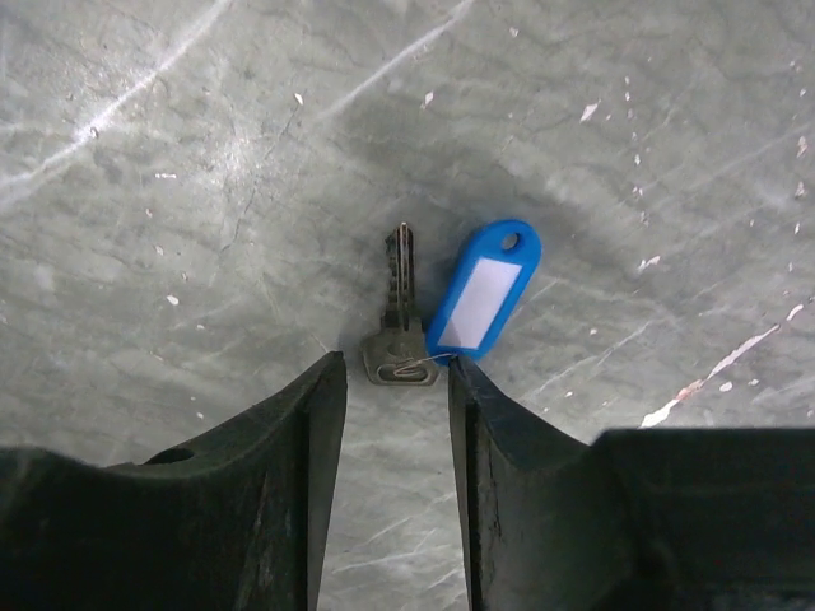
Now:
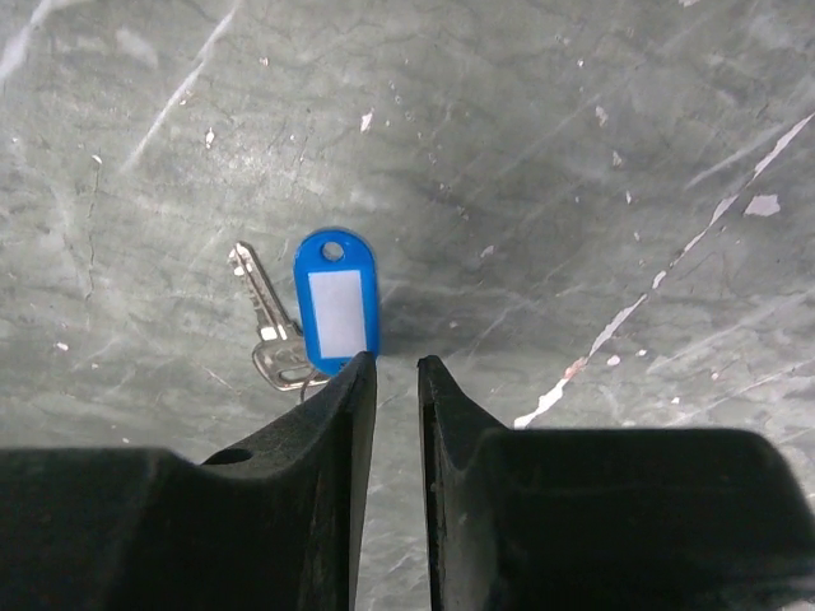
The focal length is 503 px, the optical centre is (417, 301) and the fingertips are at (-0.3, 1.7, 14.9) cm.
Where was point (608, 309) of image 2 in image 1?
[739, 335]
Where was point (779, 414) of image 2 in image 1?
out of view
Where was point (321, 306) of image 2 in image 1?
[473, 295]
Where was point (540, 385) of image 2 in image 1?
[651, 403]
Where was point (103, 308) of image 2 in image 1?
[237, 263]
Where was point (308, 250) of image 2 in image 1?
[488, 235]
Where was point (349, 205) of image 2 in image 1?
[540, 193]
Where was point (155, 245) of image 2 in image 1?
[324, 202]
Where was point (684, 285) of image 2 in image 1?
[813, 321]
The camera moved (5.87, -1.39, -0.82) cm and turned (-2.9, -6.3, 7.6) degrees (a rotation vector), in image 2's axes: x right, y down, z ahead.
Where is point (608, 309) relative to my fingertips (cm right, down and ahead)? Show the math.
Match in image 1: (739, 335)
Lens distortion: small
With the camera's turn undone = (739, 335) rotated by (2.9, 6.3, -7.6) degrees = (823, 261)
Shift in x = 823 - 608 = 215 px
Pixels from centre = 823 - 417 = 406 px
Depth = (focal length * move right - pixels from centre * move ahead) / shift = (503 * 5.87 - 406 * (-0.82)) / 215 = (2952.61 - (-332.92)) / 215 = 3285.53 / 215 = 15.3 cm
Right of the camera = (x - centre x) * depth / focal length = (608 - 417) * 15.3 / 503 = 5.8 cm
Down from the camera = (y - centre y) * depth / focal length = (309 - 301) * 15.3 / 503 = 0.2 cm
Offset = (right, down, depth) - fingertips = (5.8, 0.2, 15.3) - (-0.3, 1.7, 14.9) = (6.1, -1.5, 0.4) cm
Between the fingers? no
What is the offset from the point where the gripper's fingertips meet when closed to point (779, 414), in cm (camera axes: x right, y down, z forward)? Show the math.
Match in image 1: out of view, so can't triangulate
Estimated depth: about 17.5 cm
Right of the camera: about 12.8 cm
Down from the camera: about 4.0 cm
Offset = (right, down, depth) - fingertips = (12.8, 4.0, 17.5) - (-0.3, 1.7, 14.9) = (13.1, 2.3, 2.6) cm
Between the fingers? no
